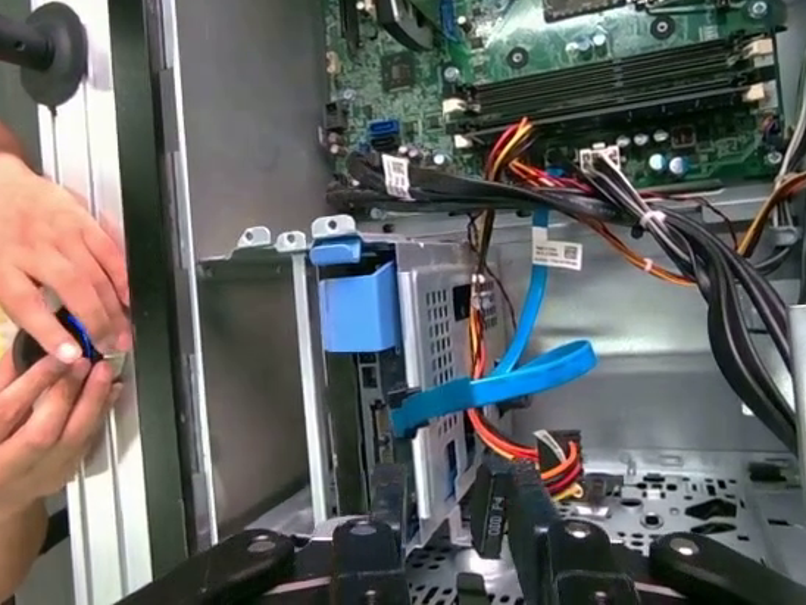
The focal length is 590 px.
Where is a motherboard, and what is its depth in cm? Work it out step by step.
Pixel: (615, 22)
Edge pixels: (327, 42), (772, 42)
Size in pixels = 772 − 327 = 445 px
True size ≈ 24.4 cm
Distance from the camera = focal length × true size ÷ size in pixels = 590 × 24.4 ÷ 445 = 32.4 cm
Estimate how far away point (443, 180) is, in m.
0.260
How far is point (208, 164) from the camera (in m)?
0.262
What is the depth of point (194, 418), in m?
0.217
